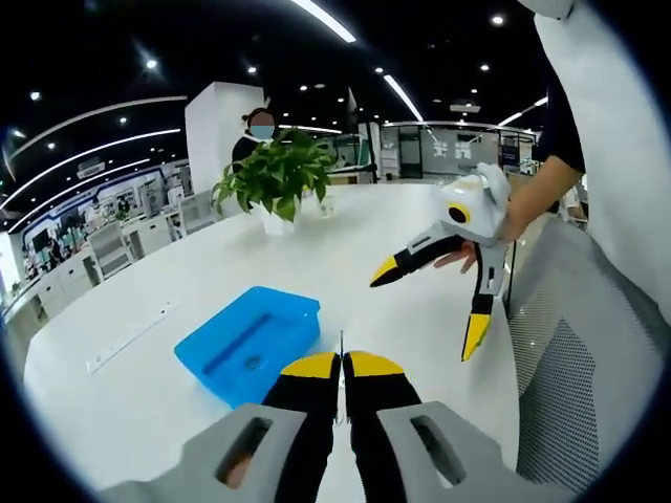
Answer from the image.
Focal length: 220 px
From where the picture was taken, the spot at pixel (413, 99) is about 419 centimetres away.
The spot at pixel (236, 85) has a depth from the camera of 246 centimetres.
The spot at pixel (426, 410) lies at roughly 5 centimetres from the camera.
The estimated depth of the spot at pixel (450, 383) from the camera is 19 centimetres.
Of the spot at pixel (377, 321) and the spot at pixel (405, 77), the more distant from the viewpoint is the spot at pixel (405, 77).
As far as I can tell, the spot at pixel (436, 390) is 18 centimetres from the camera.
